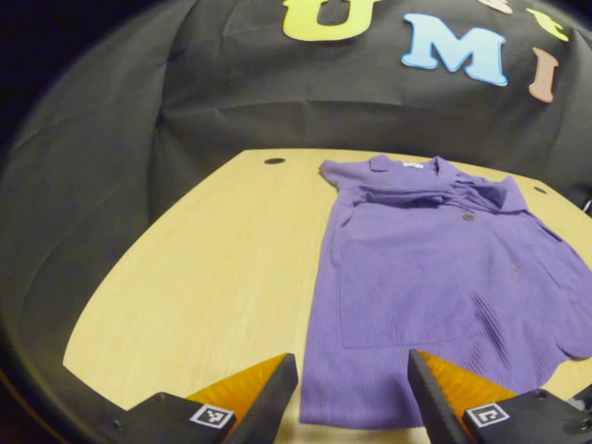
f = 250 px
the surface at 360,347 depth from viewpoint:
18.0 cm
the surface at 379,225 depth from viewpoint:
34.4 cm
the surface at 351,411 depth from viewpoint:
12.5 cm
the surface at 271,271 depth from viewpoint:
28.3 cm
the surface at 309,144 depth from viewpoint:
78.8 cm
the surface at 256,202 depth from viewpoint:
45.1 cm
